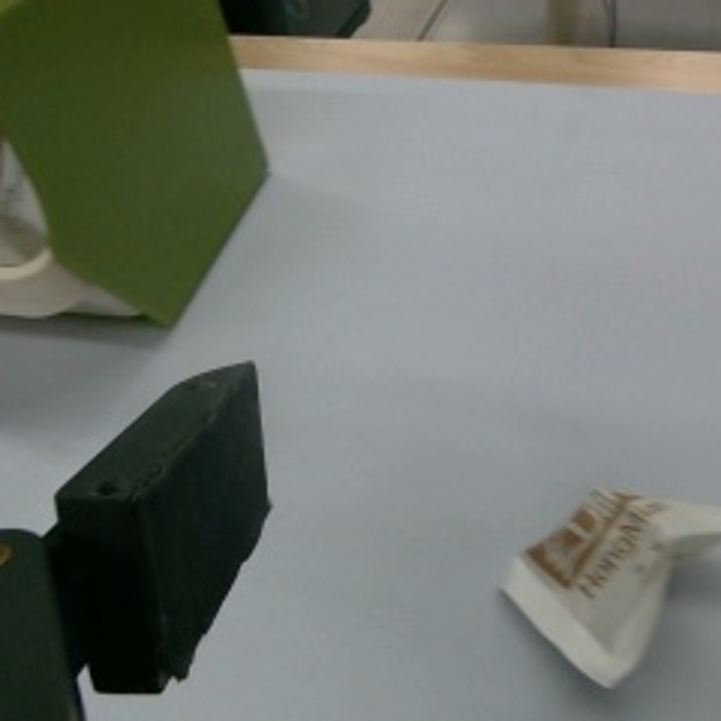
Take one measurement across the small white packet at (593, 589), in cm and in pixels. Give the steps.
Physical span ≈ 5.2 cm
Edges: (550, 645), (665, 498)
Span in pixels = √((665 - 550)² + (645 - 498)²) = 187 px
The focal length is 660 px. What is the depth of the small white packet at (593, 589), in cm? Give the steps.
Distance = focal length · physical span / span in pixels = 660 · 5.2 / 187 = 18.4 cm
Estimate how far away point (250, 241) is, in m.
0.31
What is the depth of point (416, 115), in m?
0.37
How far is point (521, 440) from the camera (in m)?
0.23
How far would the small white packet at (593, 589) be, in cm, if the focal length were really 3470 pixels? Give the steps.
Distance = focal length · physical span / span in pixels = 3470 · 5.2 / 187 = 96.5 cm
